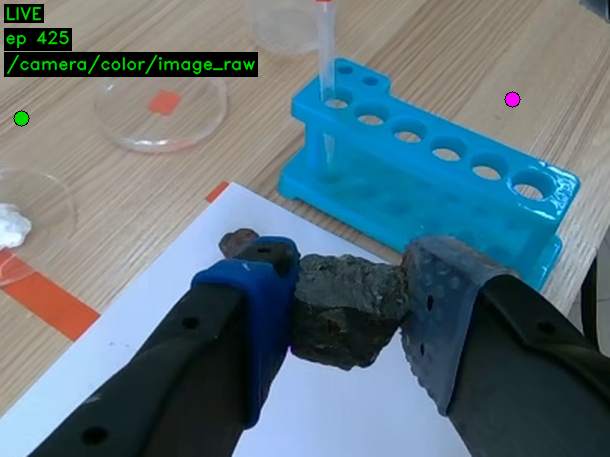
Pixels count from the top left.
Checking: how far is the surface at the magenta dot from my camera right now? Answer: About 431 millimeters.
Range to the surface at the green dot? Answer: About 412 millimeters.
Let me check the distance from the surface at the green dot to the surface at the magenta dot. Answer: About 347 millimeters.
